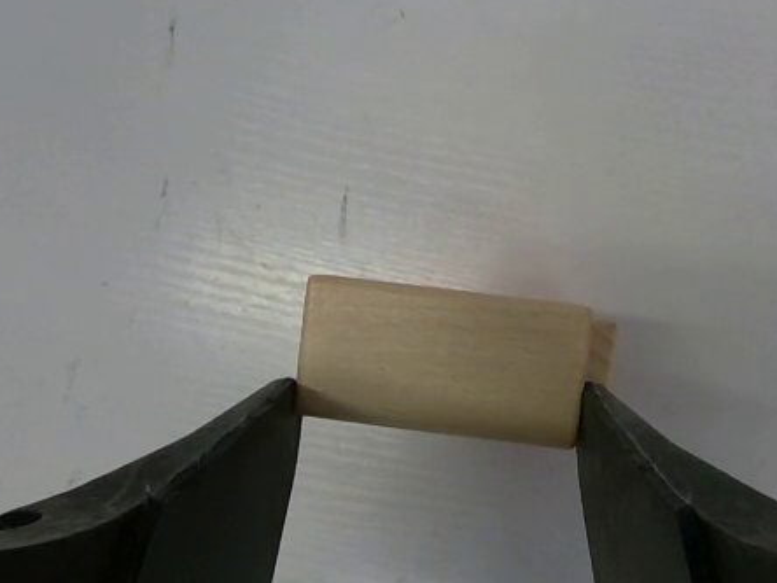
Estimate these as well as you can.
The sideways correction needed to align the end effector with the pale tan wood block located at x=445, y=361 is 2 mm to the right.
